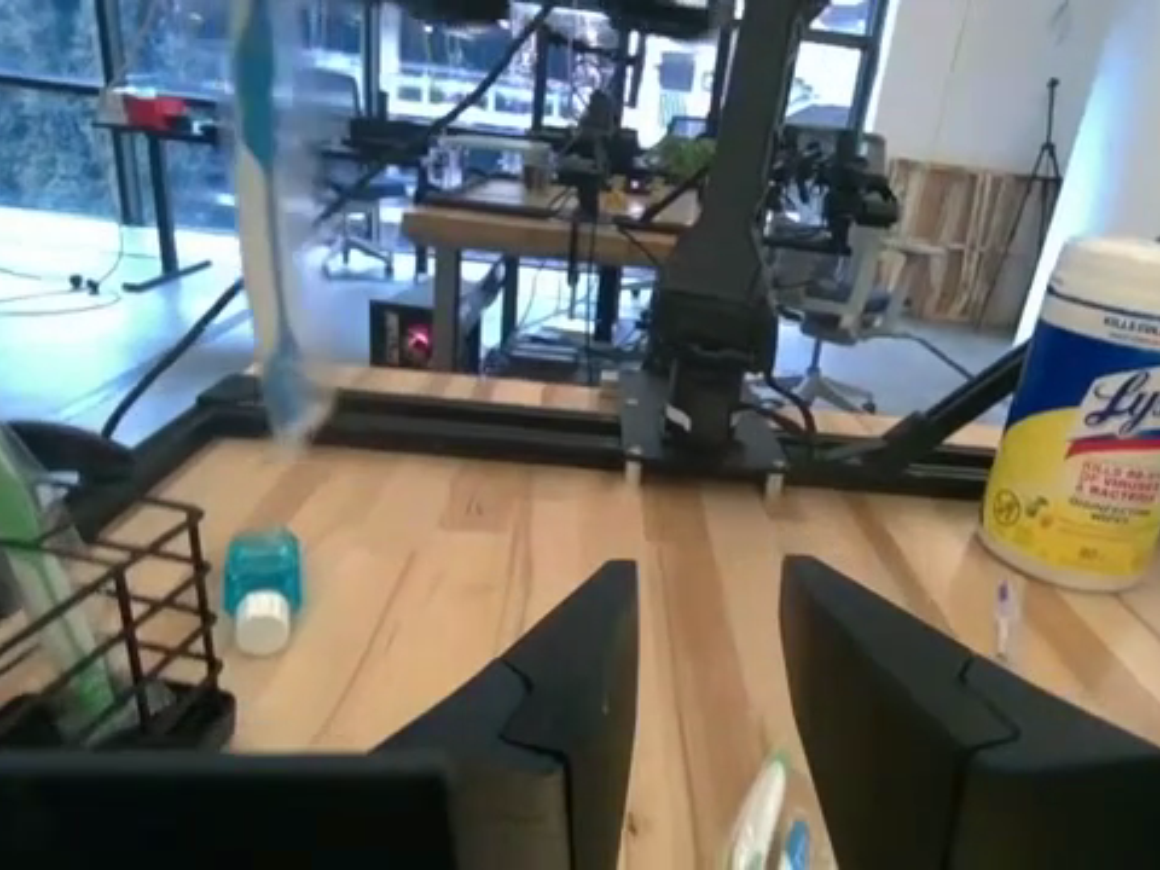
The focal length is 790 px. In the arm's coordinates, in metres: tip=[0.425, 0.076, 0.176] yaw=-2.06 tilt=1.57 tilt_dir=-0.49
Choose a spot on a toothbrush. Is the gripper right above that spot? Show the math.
Toothbrush: at (20, 523)
Going straight down, the gripper lands: below the picture
Gap right in the picture ≈ -0.205 m
Gap up in the picture ≈ 0.128 m
Picture right, in the arm's axes = (cos(yaw), sin(yaw)) = (cos(-2.06), sin(-2.06)) = (-0.470, -0.883)
Picture up, in the arm's axes = (-sin(yaw), cos(yaw)) = (0.883, -0.470)
Move = gap right × picture right + gap up × picture up = -0.205 × (-0.470, -0.883) + 0.128 × (0.883, -0.470) = (0.209, 0.121) m
New position = tip + move = (0.425, 0.076) + (0.209, 0.121) = (0.634, 0.197) m
Distance to move = √(0.209² + 0.121²) = 0.241 m
Lined up (within 0.02 m)? 0.241 ≥ 0.02, so no
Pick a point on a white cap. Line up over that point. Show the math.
White cap: at (262, 624)
Going straight down, the gripper lands: below the picture
Gap right in the picture ≈ -0.172 m
Gap up in the picture ≈ 0.211 m
Picture right, in the arm's axes = (cos(yaw), sin(yaw)) = (cos(-2.06), sin(-2.06)) = (-0.470, -0.883)
Picture up, in the arm's axes = (-sin(yaw), cos(yaw)) = (0.883, -0.470)
Move = gap right × picture right + gap up × picture up = -0.172 × (-0.470, -0.883) + 0.211 × (0.883, -0.470) = (0.267, 0.053) m
New position = tip + move = (0.425, 0.076) + (0.267, 0.053) = (0.692, 0.129) m
Distance to move = √(0.267² + 0.053²) = 0.272 m
Lined up to begin with (within 0.02 m)? 0.272 ≥ 0.02, so no
